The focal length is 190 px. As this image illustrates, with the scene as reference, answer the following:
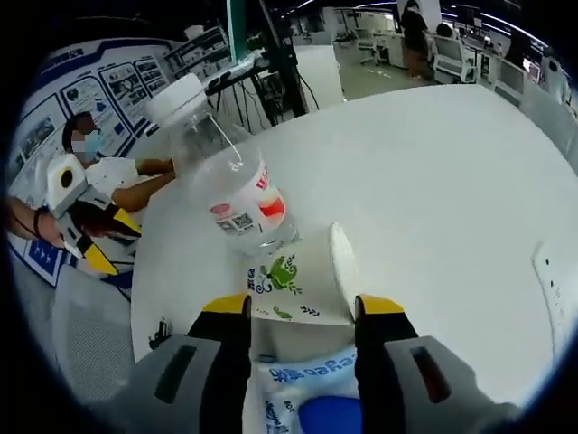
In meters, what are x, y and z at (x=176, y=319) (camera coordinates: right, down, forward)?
(-0.151, 0.134, 0.173)

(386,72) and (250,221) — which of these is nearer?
(250,221)

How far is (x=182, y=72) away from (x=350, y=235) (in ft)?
15.440

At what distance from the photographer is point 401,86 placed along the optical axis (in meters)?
1.963

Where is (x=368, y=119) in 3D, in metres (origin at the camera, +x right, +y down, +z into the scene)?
(0.128, -0.168, 0.303)

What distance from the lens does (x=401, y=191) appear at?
199mm

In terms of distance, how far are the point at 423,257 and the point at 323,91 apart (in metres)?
1.826

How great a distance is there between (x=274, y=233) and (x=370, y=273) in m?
0.094

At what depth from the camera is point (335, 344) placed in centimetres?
13.0

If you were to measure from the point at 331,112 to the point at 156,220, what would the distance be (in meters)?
0.413

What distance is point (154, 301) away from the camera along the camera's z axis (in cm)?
19.4

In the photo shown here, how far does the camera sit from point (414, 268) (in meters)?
0.147

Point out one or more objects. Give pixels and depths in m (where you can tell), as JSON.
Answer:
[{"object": "packet", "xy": [310, 394]}, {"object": "white socket strip", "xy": [553, 271]}, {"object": "cup", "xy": [293, 285]}, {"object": "bottle", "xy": [230, 194], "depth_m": 0.104}, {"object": "seated person", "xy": [99, 172]}]

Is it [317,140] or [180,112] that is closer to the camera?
[180,112]

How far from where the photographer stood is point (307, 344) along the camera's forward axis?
13.5 cm

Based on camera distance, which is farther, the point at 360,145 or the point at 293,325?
the point at 360,145

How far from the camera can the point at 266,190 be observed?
124 millimetres

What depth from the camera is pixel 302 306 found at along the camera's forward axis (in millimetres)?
107
